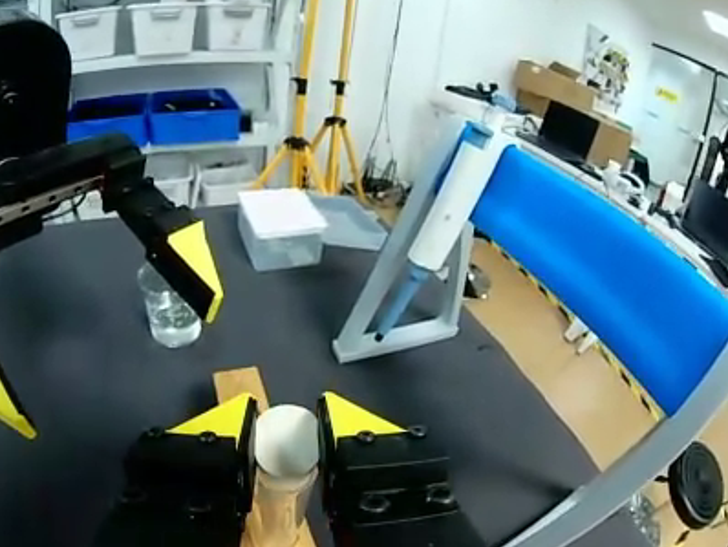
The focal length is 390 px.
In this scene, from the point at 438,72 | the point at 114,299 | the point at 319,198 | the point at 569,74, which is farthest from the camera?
the point at 569,74

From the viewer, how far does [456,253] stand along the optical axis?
15.95 inches

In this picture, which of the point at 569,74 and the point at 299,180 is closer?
the point at 299,180

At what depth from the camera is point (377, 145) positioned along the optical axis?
8.719ft

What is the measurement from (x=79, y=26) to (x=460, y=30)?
2.473m

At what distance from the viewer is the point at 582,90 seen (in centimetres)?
294.4

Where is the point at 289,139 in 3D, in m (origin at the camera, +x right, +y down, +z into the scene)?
(-0.329, -0.619, 1.689)

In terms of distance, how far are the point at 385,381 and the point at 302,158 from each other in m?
1.553

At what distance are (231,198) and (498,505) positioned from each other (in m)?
1.932

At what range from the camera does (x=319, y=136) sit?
197.8 centimetres

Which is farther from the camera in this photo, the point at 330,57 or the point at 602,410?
the point at 330,57

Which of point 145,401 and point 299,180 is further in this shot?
point 299,180

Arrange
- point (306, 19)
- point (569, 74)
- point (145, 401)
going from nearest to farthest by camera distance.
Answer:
1. point (145, 401)
2. point (306, 19)
3. point (569, 74)

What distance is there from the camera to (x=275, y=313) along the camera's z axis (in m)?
0.466

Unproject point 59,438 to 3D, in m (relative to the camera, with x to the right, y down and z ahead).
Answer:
(-0.274, 0.162, 0.253)

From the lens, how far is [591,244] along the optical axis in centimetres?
21.3

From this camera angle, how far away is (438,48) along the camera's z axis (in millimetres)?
2427

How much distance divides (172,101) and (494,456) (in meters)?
2.165

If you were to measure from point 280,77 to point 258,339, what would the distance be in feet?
6.503

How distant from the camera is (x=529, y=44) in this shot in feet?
9.032

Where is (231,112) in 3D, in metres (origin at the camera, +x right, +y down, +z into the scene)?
(-0.570, -0.721, 1.538)

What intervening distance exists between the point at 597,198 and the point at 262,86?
7.426 ft

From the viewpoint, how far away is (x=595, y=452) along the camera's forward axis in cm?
123.6
